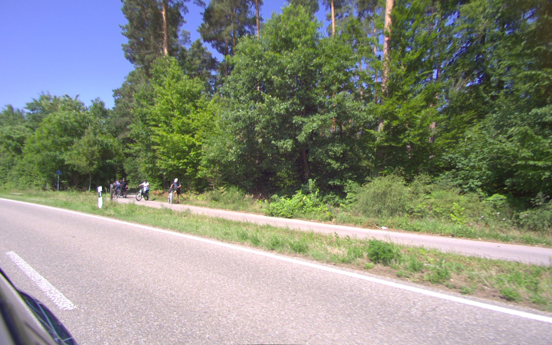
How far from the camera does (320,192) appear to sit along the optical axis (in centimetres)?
1534

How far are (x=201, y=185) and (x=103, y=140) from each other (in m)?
17.9

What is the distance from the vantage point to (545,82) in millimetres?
8767

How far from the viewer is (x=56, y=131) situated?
102 feet

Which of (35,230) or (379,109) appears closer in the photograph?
(35,230)

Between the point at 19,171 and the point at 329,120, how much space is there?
38603 millimetres

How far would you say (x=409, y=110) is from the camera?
12.3 meters

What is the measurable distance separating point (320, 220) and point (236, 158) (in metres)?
7.49

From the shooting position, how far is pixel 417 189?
1226cm

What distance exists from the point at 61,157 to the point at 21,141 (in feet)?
83.6

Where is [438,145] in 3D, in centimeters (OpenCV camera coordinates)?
(786, -121, 1353)

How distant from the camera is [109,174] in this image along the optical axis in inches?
1393

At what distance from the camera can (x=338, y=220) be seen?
11.6m

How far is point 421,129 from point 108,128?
2812 inches

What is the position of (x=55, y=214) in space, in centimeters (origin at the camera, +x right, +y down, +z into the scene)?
(-896, 172, 1190)

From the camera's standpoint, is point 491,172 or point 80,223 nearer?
point 80,223

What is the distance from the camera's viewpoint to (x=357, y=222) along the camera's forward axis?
36.7 ft

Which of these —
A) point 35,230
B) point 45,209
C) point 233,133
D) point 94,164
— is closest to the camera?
point 35,230

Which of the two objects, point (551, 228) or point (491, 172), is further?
point (491, 172)

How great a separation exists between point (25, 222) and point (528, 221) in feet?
52.8

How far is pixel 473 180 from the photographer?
1306 centimetres

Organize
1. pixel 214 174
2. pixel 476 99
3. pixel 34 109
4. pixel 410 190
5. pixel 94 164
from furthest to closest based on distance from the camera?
pixel 34 109 → pixel 94 164 → pixel 476 99 → pixel 214 174 → pixel 410 190

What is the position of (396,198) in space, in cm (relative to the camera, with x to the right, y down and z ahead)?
(505, 107, 1160)
